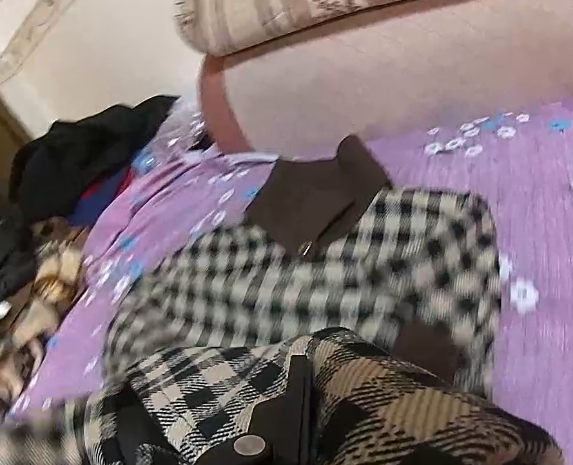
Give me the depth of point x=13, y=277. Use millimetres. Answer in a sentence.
The distance between the camera and point x=13, y=277 comes out to 552 mm.
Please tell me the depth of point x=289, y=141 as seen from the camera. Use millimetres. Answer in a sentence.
Relative to the camera, point x=289, y=141 sits at a depth of 592 mm.
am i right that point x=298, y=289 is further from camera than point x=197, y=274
No.
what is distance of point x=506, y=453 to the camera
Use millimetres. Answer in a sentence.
The depth of point x=506, y=453 is 63 mm.
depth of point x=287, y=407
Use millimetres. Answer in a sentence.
The distance between the lens and point x=287, y=407 is 94 mm.
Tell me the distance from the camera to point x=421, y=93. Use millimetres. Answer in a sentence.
The depth of point x=421, y=93 is 467 mm.
